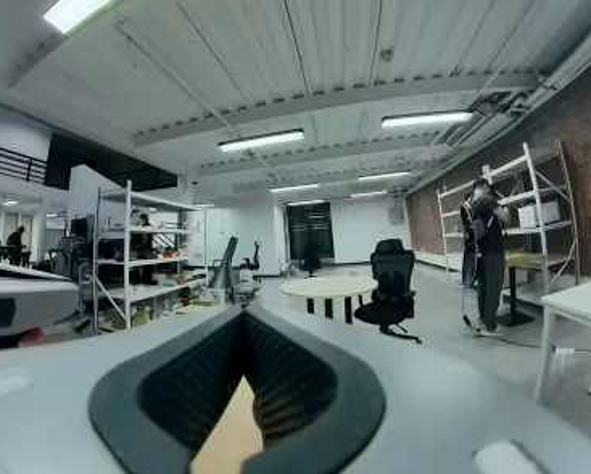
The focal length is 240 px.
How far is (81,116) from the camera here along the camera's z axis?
1974mm

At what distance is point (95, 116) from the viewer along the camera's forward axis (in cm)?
213.3

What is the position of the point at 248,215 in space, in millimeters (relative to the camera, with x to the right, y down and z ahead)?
(-1109, -509, 5750)

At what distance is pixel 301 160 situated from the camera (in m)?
4.344

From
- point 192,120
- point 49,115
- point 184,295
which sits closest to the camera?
point 49,115

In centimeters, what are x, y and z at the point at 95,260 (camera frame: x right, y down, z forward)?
(-237.0, 38.4, 236.4)

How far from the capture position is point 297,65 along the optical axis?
1960 millimetres

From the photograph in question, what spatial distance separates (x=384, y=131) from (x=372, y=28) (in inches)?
93.54

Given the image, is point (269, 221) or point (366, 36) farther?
point (269, 221)

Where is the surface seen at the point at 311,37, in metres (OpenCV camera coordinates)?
(0.202, -1.604, 1.610)

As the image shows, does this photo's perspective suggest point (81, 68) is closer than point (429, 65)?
Yes

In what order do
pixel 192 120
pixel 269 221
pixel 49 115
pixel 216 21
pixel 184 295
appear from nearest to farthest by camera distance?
1. pixel 216 21
2. pixel 49 115
3. pixel 192 120
4. pixel 184 295
5. pixel 269 221

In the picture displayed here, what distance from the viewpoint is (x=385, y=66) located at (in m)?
2.085

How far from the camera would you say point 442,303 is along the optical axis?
3.586m

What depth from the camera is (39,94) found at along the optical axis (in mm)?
1369

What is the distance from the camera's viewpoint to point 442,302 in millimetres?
3681

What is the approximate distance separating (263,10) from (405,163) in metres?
4.834

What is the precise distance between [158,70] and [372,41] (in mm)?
1978

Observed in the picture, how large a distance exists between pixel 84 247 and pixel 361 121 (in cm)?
613.0

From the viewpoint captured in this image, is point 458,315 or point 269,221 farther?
point 269,221

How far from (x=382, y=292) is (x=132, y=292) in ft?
9.422

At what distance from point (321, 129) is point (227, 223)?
3364 mm

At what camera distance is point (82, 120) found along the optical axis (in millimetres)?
2004
